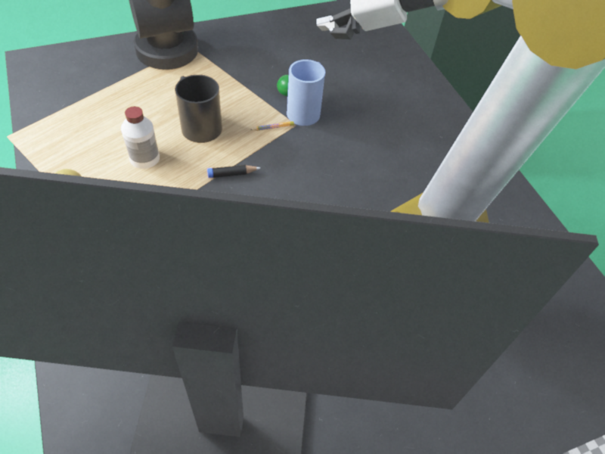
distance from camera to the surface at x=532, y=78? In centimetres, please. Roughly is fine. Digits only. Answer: 48
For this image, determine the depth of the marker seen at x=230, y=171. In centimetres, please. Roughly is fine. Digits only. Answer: 97
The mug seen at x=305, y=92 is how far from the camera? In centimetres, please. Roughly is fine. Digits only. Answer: 101
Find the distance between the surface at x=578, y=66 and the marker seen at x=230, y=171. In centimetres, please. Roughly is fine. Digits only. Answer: 65
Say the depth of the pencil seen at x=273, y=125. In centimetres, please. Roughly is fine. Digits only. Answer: 106
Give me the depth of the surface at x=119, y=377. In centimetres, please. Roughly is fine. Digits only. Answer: 75
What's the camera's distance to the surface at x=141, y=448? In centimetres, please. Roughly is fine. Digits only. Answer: 69
